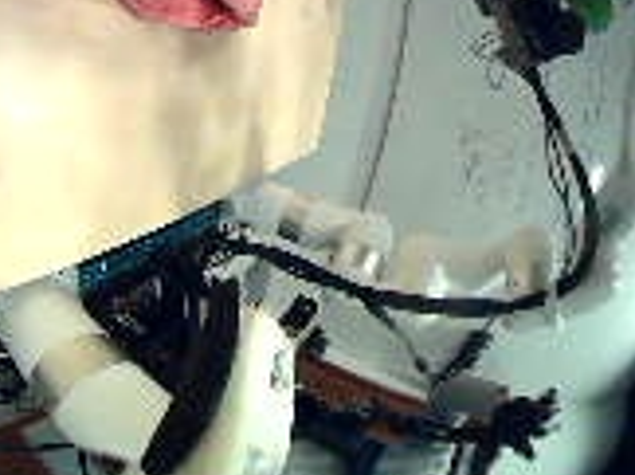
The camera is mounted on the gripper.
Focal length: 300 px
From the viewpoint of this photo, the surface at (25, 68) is 0.116 meters away.
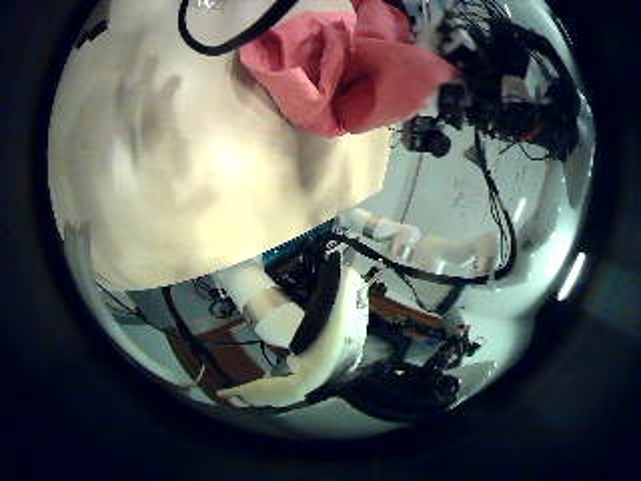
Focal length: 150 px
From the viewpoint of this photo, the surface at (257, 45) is 0.167 meters away.
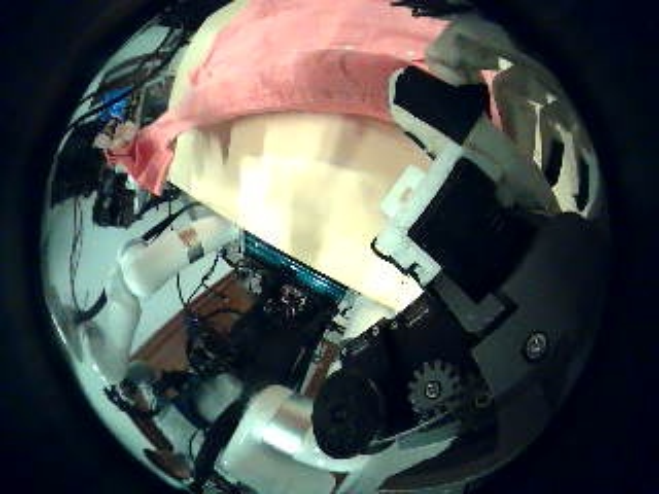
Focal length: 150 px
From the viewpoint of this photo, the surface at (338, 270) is 0.277 meters away.
